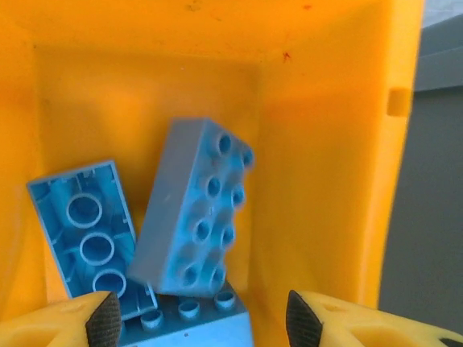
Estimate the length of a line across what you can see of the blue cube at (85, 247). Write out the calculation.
Physical size ≈ 3.0 cm
Endpoints: (54, 257), (133, 233)
Size in pixels = √((133 − 54)² + (257 − 233)²) = 83 px
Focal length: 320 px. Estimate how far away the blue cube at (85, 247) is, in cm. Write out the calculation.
Distance = focal length × physical size / size in pixels = 320 × 3.0 / 83 = 11.6 cm
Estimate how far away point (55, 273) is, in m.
0.14
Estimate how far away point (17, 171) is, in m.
0.11
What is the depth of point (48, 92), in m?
0.13
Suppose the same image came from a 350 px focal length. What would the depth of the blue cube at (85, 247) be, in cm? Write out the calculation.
Distance = focal length × physical size / size in pixels = 350 × 3.0 / 83 = 12.7 cm
